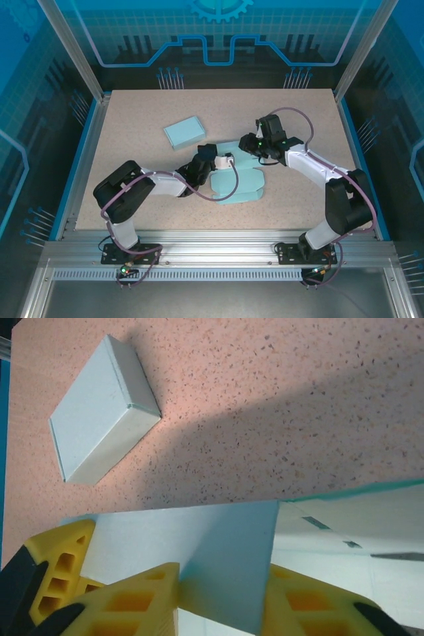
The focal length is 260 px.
(1) distance gripper fingertips→the paper box located at <228, 543> in m?
Solution: 0.015 m
